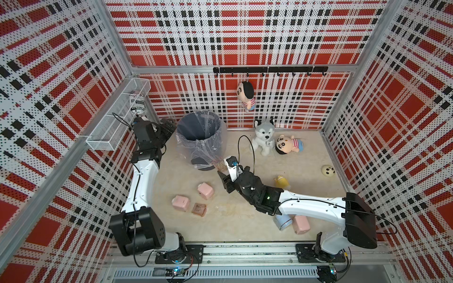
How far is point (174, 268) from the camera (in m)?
0.720
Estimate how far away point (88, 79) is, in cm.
66.6
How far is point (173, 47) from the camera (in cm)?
84.8
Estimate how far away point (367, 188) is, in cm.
89.1
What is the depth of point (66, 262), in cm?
57.6
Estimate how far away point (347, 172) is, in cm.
103.6
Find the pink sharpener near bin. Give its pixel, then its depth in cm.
(205, 190), 87.3 cm
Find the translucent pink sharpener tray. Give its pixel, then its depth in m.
(199, 209), 0.883 m
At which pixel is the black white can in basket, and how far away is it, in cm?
(137, 100), 79.6 cm
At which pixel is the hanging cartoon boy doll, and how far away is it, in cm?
(245, 91), 92.6 cm
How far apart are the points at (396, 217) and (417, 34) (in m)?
0.719
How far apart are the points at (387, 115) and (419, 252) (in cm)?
54.7
